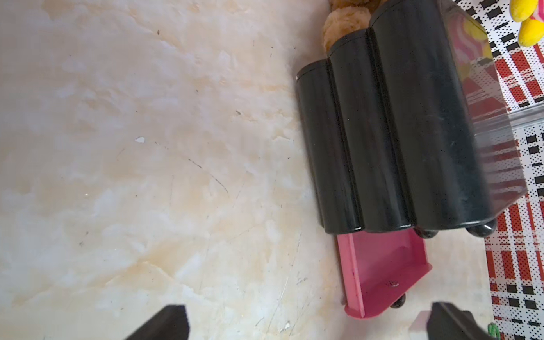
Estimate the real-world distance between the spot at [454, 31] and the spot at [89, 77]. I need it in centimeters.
31.1
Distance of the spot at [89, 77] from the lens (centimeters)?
22.9
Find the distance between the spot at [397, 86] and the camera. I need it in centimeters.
21.8
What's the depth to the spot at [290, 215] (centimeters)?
30.8
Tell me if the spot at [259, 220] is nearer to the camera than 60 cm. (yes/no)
yes
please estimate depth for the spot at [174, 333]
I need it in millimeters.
99
